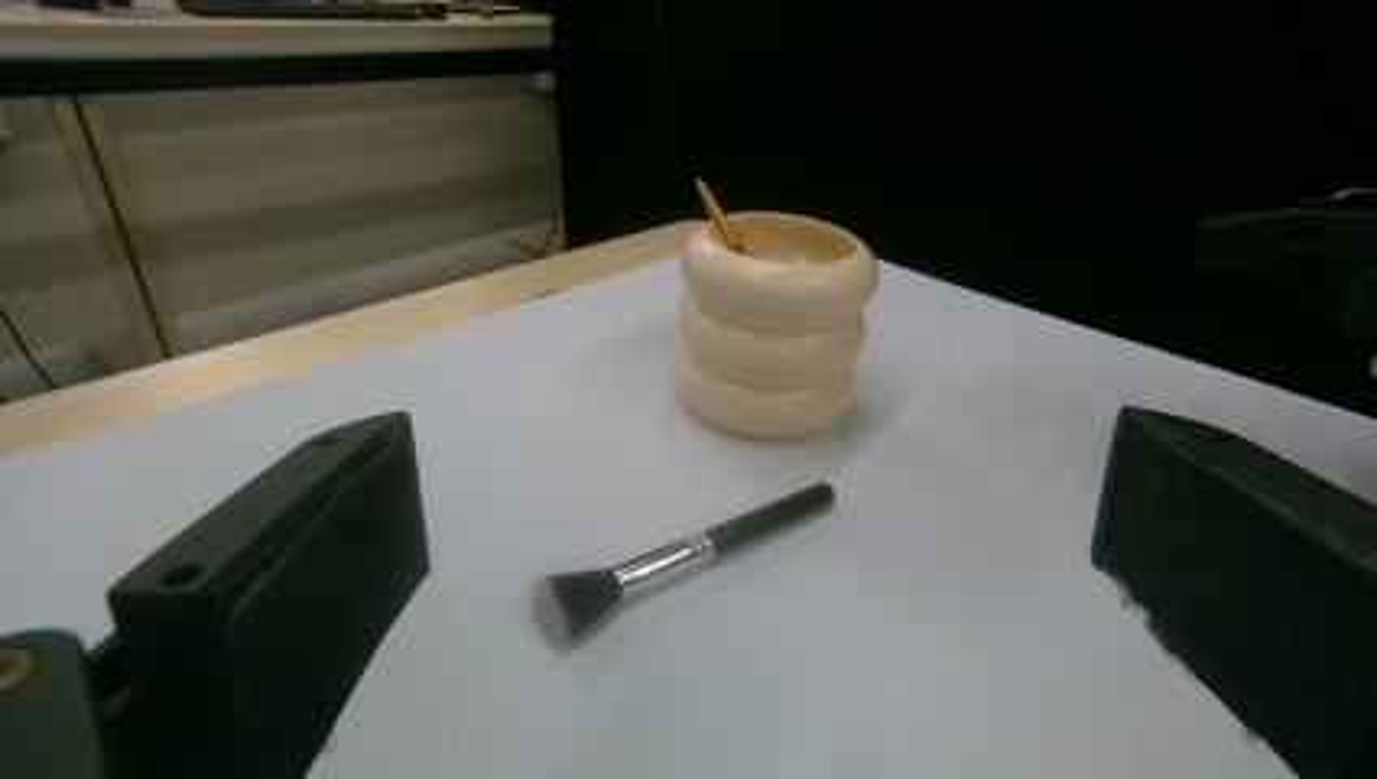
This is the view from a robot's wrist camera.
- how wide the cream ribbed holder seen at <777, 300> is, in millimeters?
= 94
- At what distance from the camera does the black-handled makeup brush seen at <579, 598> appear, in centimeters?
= 25.7
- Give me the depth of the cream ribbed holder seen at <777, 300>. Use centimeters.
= 33.2
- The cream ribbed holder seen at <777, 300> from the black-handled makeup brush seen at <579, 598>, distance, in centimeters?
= 16.2
